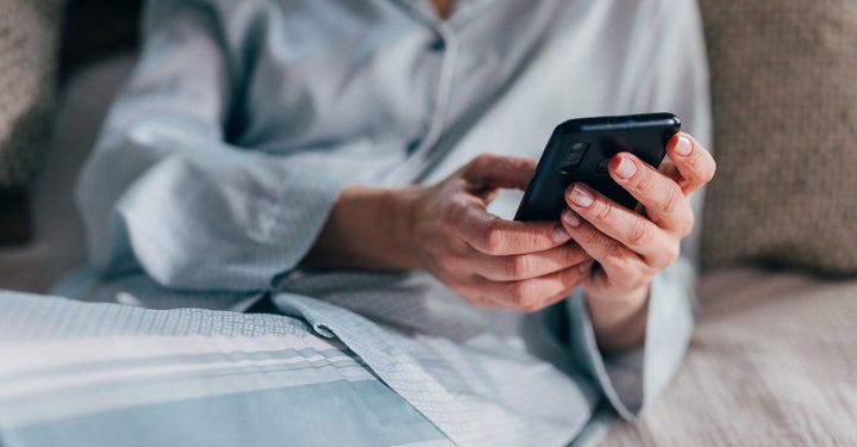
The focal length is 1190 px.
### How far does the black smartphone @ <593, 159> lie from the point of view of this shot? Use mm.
About 719 mm from the camera.

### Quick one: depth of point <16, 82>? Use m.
Looks like 1.011 m.

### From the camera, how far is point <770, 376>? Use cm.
Somewhere near 89.7 cm.

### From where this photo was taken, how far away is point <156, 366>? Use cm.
Somewhere near 68.6 cm.

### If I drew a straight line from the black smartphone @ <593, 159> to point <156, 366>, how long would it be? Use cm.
Straight line: 28.6 cm.

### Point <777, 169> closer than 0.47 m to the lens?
No

